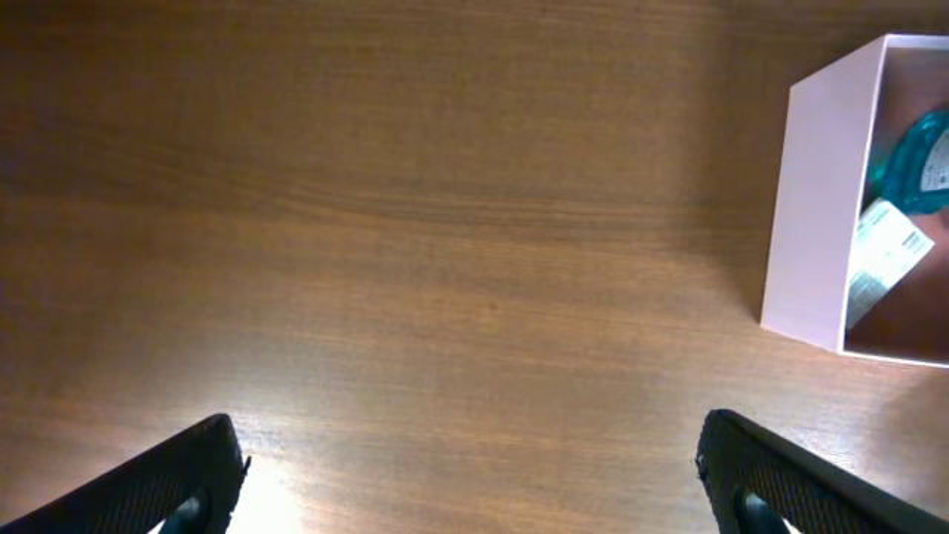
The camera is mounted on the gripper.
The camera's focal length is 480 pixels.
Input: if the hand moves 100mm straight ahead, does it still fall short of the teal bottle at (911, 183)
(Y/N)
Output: Y
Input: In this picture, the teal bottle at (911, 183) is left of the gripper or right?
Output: right
